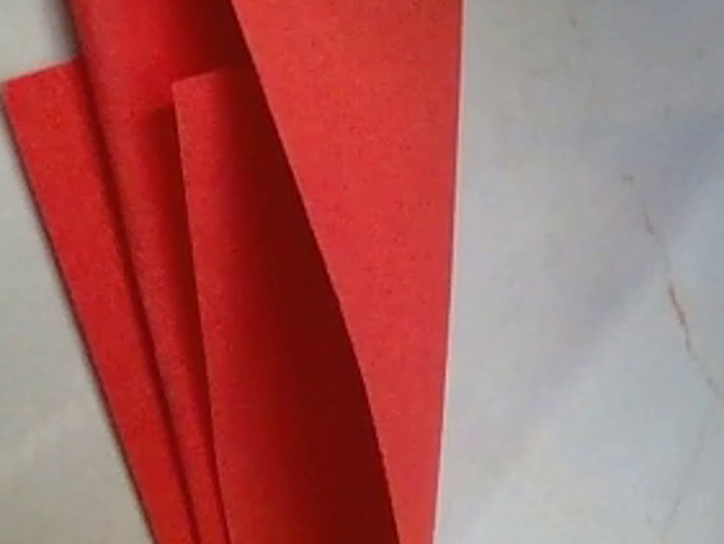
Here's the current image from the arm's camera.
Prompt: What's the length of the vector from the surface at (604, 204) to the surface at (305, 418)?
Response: 65 millimetres.

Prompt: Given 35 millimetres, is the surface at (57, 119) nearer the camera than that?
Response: No.

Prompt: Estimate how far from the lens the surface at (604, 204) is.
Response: 135 millimetres.

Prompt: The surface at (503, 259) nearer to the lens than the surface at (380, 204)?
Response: No.

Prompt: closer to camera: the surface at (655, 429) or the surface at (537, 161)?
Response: The surface at (537, 161).

